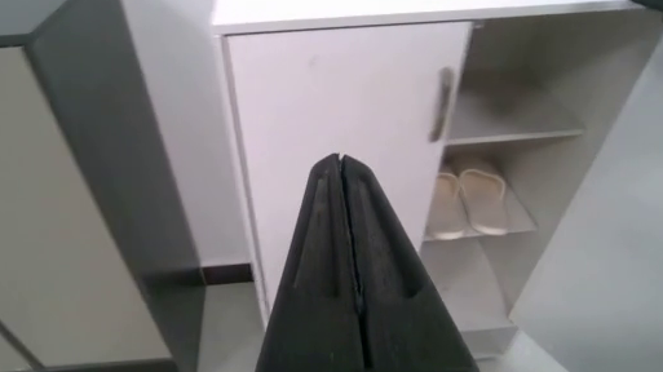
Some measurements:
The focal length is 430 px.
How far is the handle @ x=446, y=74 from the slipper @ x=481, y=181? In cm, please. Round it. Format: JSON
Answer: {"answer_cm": 42}
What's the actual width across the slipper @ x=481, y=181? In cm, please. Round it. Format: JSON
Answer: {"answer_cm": 8}
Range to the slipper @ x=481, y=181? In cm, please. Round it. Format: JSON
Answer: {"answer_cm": 80}
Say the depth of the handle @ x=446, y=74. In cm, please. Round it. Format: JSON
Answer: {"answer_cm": 44}
